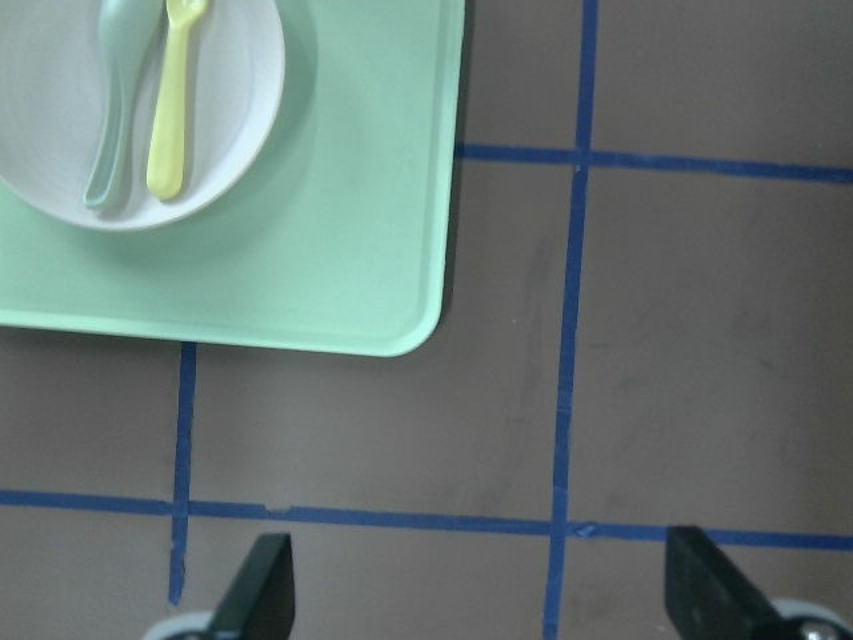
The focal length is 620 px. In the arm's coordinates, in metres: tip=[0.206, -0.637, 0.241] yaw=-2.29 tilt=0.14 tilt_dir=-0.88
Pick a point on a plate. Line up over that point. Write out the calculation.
Plate: at (51, 70)
Going straight down, the gripper lands at: (443, 425)
Offset right in the picture ≈ -0.240 m
Offset up in the picture ≈ 0.229 m
Picture right, in the arm's axes = (cos(yaw), sin(yaw)) = (cos(-2.29), sin(-2.29)) = (-0.659, -0.752)
Picture up, in the arm's axes = (-sin(yaw), cos(yaw)) = (0.752, -0.659)
Move = offset right × picture right + offset up × picture up = -0.240 × (-0.659, -0.752) + 0.229 × (0.752, -0.659) = (0.330, 0.030) m
Goal = tip + move = (0.206, -0.637) + (0.330, 0.030) = (0.536, -0.607) m
Length of the move = √(0.330² + 0.030²) = 0.331 m
Lined up already (within 0.02 m)? 0.331 ≥ 0.02, so no
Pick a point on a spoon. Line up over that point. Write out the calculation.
Spoon: at (128, 23)
Going straight down, the gripper lands at: (443, 425)
Offset right in the picture ≈ -0.187 m
Offset up in the picture ≈ 0.251 m
Picture right, in the arm's axes = (cos(yaw), sin(yaw)) = (cos(-2.29), sin(-2.29)) = (-0.659, -0.752)
Picture up, in the arm's axes = (-sin(yaw), cos(yaw)) = (0.752, -0.659)
Move = offset right × picture right + offset up × picture up = -0.187 × (-0.659, -0.752) + 0.251 × (0.752, -0.659) = (0.312, -0.025) m
Goal = tip + move = (0.206, -0.637) + (0.312, -0.025) = (0.518, -0.662) m
Length of the move = √(0.312² + (-0.025)²) = 0.313 m
Lined up already (within 0.02 m)? 0.313 ≥ 0.02, so no
